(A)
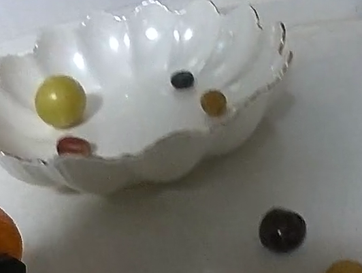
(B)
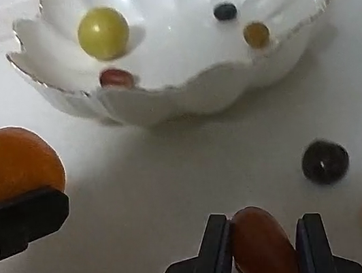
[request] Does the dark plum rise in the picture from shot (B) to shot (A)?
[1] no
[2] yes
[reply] 1
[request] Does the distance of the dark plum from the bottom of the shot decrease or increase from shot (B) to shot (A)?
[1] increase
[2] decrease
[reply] 2
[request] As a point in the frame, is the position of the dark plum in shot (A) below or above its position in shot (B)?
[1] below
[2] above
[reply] 1
